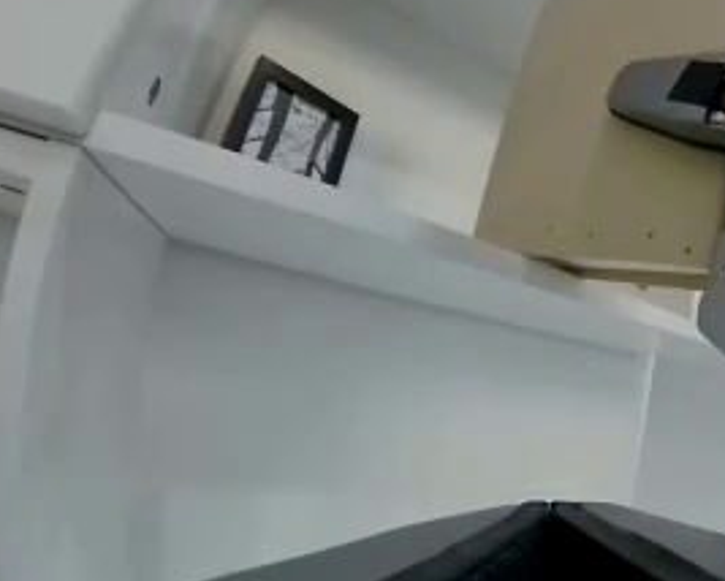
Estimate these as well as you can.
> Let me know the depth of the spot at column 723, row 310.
~9.3 centimeters.
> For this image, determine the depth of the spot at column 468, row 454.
~45.1 centimeters.
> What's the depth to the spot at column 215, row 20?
~26.4 centimeters.
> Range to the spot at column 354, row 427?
~42.1 centimeters.
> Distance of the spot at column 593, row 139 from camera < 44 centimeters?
Yep.
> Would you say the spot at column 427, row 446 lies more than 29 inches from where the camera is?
Nope.
